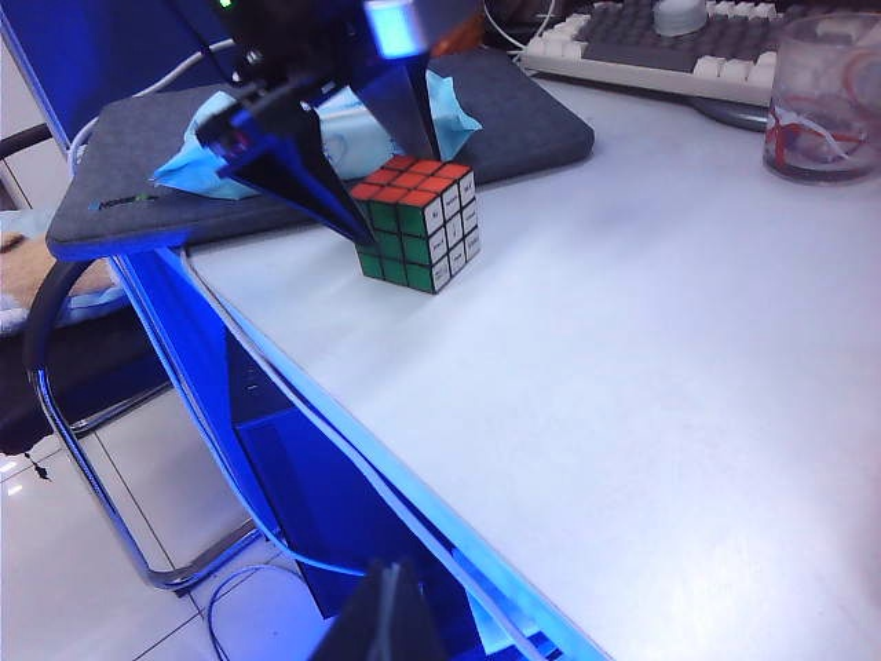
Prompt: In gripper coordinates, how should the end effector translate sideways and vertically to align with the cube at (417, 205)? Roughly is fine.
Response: Left: 14 millimeters, down: 41 millimeters.

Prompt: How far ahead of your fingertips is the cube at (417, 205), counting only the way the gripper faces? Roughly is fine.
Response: ~269 millimeters.

